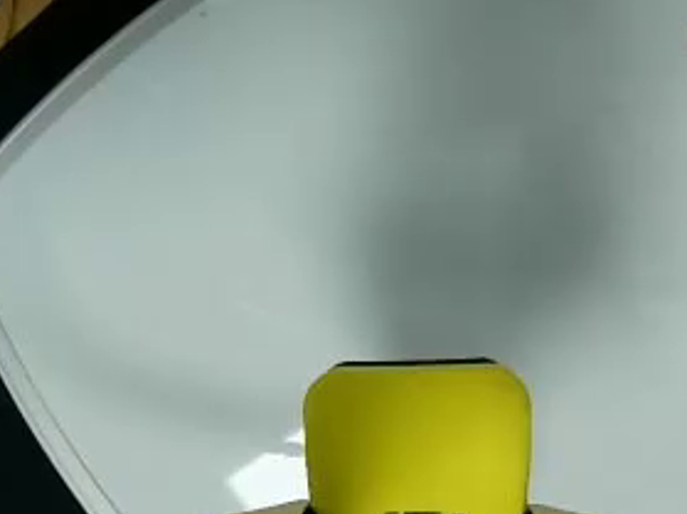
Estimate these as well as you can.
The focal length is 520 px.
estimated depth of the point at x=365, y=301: 0.200m.
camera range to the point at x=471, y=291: 0.196m.
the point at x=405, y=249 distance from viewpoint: 0.199m.
